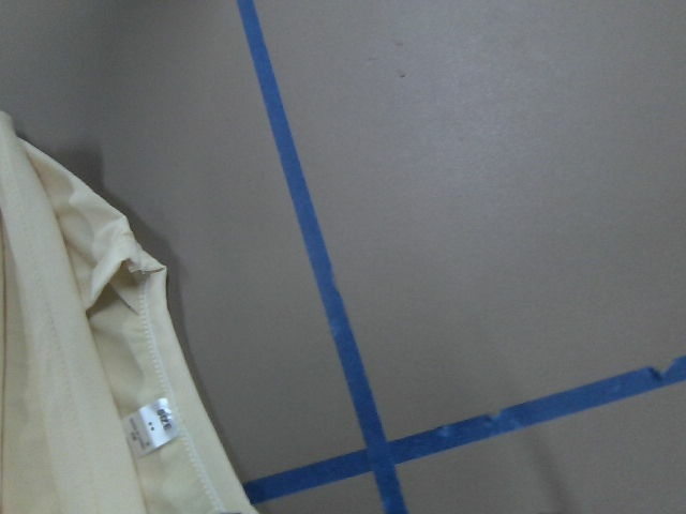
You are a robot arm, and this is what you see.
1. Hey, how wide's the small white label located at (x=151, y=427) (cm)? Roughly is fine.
around 3 cm
